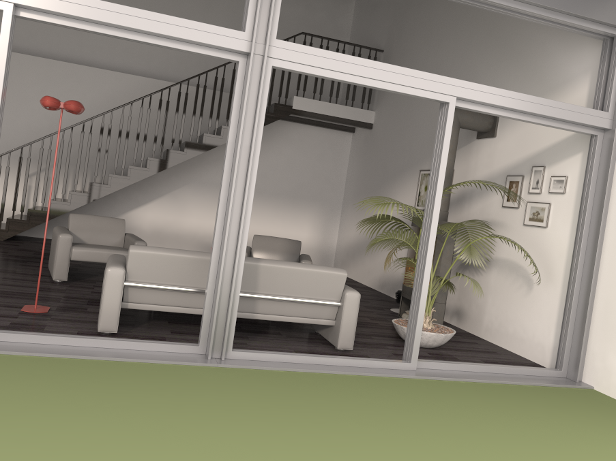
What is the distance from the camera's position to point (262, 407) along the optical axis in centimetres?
356

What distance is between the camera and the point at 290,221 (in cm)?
1144

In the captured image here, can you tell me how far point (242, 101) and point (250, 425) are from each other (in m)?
2.24

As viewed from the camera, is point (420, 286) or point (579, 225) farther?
point (579, 225)

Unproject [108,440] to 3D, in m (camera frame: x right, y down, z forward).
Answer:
(-0.92, 0.98, 2.82)

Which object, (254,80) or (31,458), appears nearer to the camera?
(31,458)

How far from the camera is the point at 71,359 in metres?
3.94

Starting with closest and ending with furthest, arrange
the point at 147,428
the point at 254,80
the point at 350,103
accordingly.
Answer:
the point at 147,428 → the point at 254,80 → the point at 350,103

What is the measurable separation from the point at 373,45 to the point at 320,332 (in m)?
7.15

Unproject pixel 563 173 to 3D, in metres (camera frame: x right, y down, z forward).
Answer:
(2.47, -0.55, 5.83)

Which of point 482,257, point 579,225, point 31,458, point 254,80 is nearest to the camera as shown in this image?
point 31,458

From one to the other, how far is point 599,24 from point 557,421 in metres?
3.27

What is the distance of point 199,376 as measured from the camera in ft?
13.0

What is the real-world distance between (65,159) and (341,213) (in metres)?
5.05

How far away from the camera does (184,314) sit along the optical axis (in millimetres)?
5776

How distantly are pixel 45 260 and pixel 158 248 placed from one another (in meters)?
3.88

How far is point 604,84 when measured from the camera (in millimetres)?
5279

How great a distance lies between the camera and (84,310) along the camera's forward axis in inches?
212

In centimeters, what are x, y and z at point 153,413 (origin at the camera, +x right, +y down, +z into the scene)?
(-82, 97, 323)

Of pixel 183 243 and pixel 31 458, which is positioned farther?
pixel 183 243

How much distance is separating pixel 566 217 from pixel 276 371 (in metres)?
3.22

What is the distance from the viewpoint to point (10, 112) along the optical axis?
9922 mm

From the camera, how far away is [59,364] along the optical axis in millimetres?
3797
